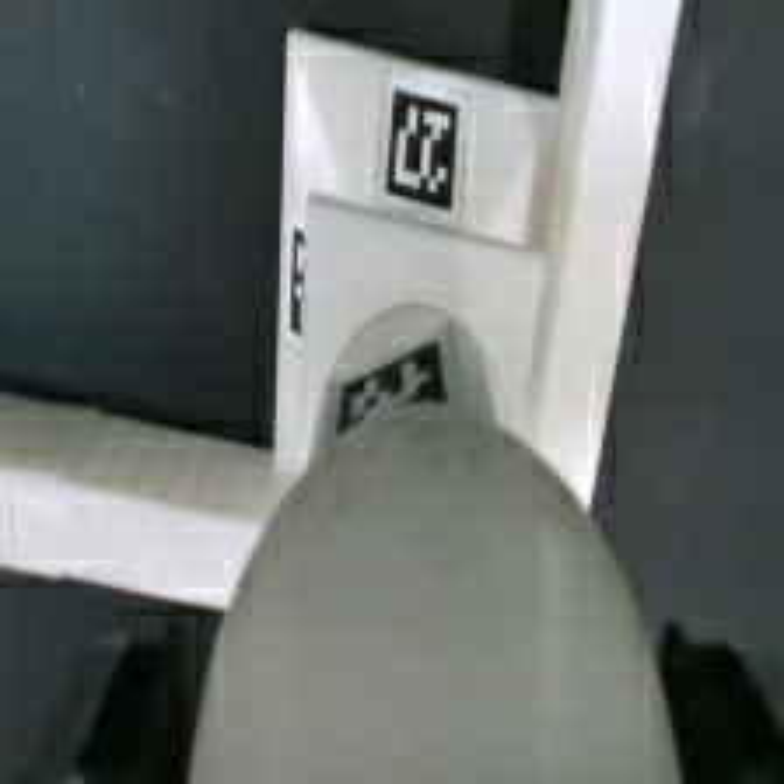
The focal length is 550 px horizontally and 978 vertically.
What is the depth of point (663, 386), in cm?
20.4
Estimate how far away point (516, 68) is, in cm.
17.9
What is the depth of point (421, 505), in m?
0.075
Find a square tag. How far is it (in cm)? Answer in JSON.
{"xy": [421, 127], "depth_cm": 16.8}
